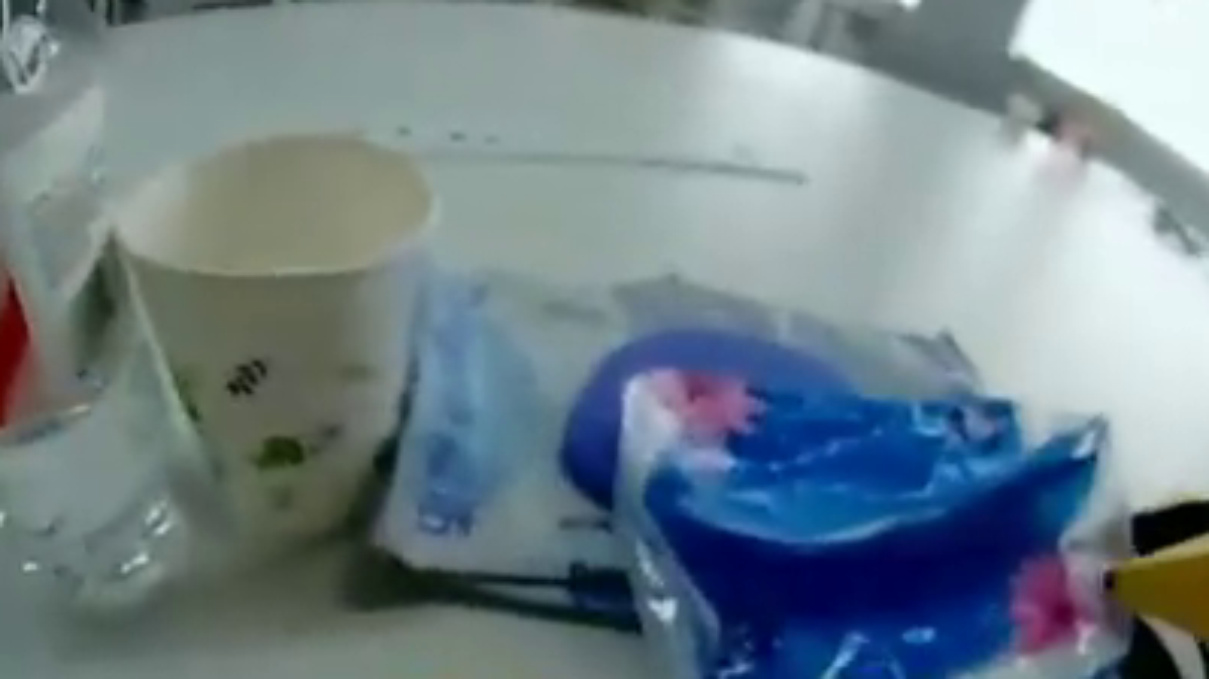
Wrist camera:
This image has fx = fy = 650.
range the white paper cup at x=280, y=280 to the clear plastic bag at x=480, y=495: 7.7 centimeters.
